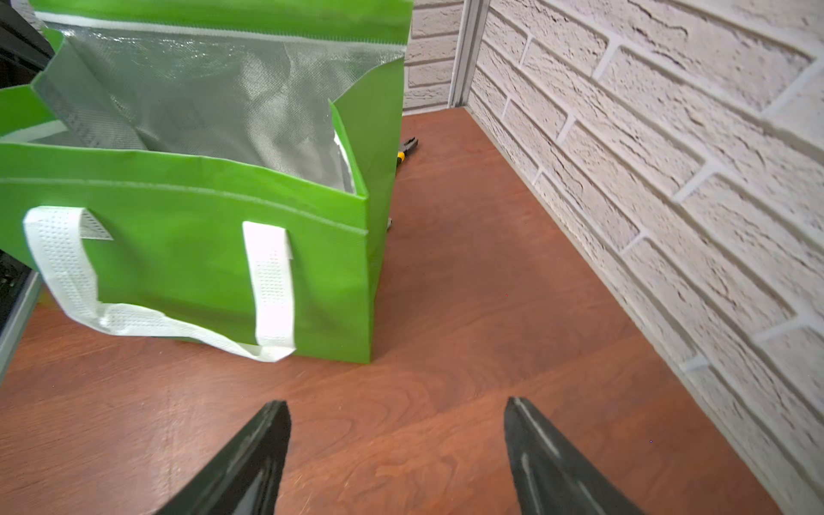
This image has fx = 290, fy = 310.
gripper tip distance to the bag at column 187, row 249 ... 7.8in
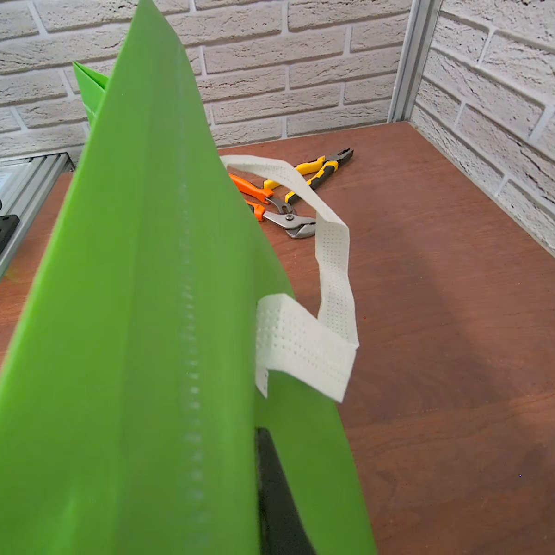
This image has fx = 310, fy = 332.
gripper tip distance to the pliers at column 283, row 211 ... 15.2in
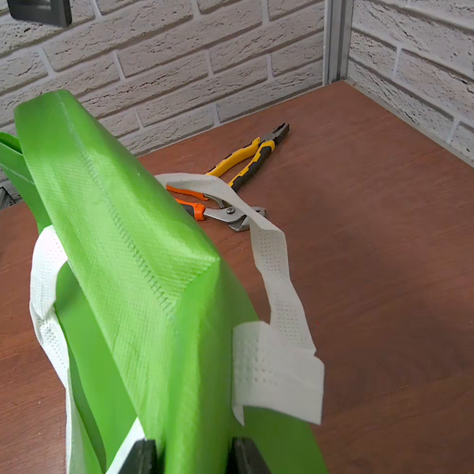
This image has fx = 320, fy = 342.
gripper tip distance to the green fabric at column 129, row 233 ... 3.0in
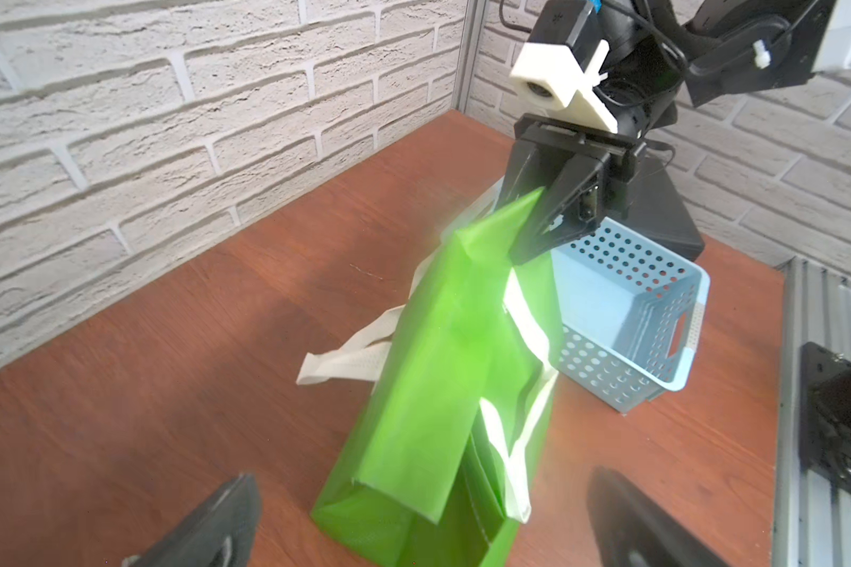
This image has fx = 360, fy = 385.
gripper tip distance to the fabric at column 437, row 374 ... 2.5in
